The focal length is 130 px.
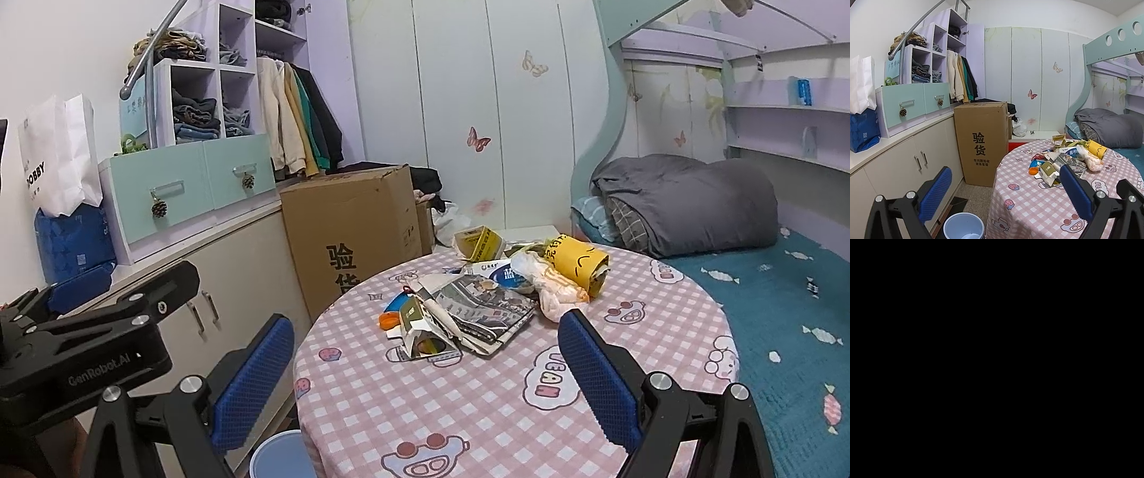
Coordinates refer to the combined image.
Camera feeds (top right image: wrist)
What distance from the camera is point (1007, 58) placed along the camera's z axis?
1605 mm

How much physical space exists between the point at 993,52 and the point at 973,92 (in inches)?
26.49

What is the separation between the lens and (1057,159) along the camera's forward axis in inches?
14.51

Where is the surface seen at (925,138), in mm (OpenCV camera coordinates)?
(-474, 113, 775)

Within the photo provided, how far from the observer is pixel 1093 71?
138.5 cm

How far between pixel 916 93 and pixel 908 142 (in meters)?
0.358

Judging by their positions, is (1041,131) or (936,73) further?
(1041,131)

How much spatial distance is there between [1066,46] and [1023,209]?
6.275 feet

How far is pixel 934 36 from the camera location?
3.583 ft

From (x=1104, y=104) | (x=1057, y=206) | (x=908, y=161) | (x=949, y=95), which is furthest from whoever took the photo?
(x=1104, y=104)

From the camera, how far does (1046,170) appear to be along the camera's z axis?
1.115 ft

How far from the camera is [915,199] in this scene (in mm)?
59

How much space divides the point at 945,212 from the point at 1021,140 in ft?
3.669

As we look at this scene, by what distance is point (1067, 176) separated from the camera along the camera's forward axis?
87mm

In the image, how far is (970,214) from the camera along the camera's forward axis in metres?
0.637

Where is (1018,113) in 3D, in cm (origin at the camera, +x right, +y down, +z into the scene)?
(28.7, -8.2, 174.8)

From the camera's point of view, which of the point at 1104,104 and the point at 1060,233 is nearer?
the point at 1060,233
